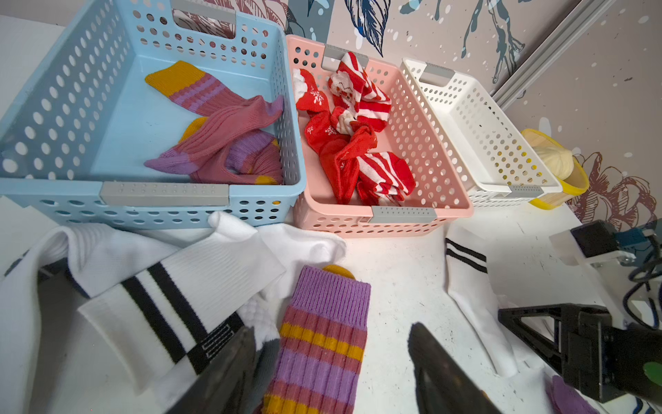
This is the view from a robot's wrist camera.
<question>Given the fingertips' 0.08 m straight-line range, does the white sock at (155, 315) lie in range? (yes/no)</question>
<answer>No</answer>
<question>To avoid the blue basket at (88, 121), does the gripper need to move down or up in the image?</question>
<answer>down</answer>
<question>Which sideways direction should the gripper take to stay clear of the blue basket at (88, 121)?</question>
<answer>right</answer>
